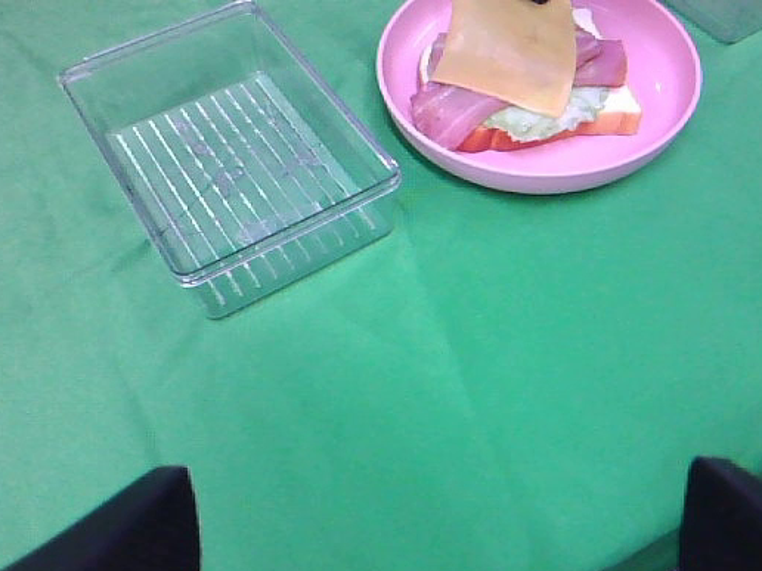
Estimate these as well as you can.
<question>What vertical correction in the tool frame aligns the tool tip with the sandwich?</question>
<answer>Up: 0.055 m.</answer>
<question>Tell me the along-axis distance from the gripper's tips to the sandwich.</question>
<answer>About 0.385 m.</answer>
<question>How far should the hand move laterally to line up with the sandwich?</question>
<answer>Right: 0.060 m.</answer>
